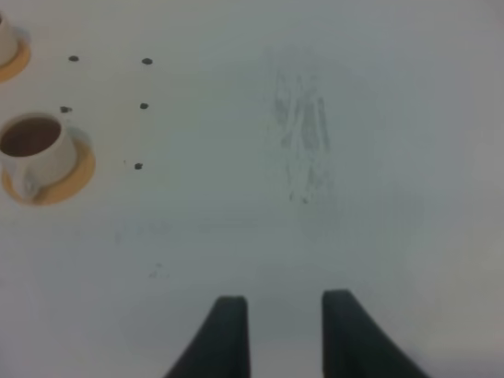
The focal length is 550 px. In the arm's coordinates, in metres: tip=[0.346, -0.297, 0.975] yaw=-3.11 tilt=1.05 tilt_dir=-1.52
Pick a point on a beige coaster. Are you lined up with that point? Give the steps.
Beige coaster: pixel (62, 190)
Spot straight below the gripper: below the image
Gap right in the image ≈ -0.167 m
Gap up in the image ≈ 0.216 m
Image right, in the arm's axes = (cos(yaw), sin(yaw)) = (cos(-3.11), sin(-3.11)) = (-1.000, -0.032)
Image up, in the arm's axes = (-sin(yaw), cos(yaw)) = (0.032, -1.000)
Move = gap right × image right + gap up × image up = -0.167 × (-1.000, -0.032) + 0.216 × (0.032, -1.000) = (0.174, -0.211) m
Target = tip + move = (0.346, -0.297) + (0.174, -0.211) = (0.520, -0.508) m
Distance to move = √(0.174² + (-0.211)²) = 0.273 m
Lined up (within 0.02 m)? 0.273 ≥ 0.02, so no
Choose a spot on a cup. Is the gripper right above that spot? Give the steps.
Cup: pixel (35, 150)
Spot straight below the gripper: below the image
Gap right in the image ≈ -0.187 m
Gap up in the image ≈ 0.241 m
Image right, in the arm's axes = (cos(yaw), sin(yaw)) = (cos(-3.11), sin(-3.11)) = (-1.000, -0.032)
Image up, in the arm's axes = (-sin(yaw), cos(yaw)) = (0.032, -1.000)
Move = gap right × image right + gap up × image up = -0.187 × (-1.000, -0.032) + 0.241 × (0.032, -1.000) = (0.195, -0.235) m
Target = tip + move = (0.346, -0.297) + (0.195, -0.235) = (0.541, -0.532) m
Distance to move = √(0.195² + (-0.235)²) = 0.305 m
Lined up (within 0.02 m)? 0.305 ≥ 0.02, so no
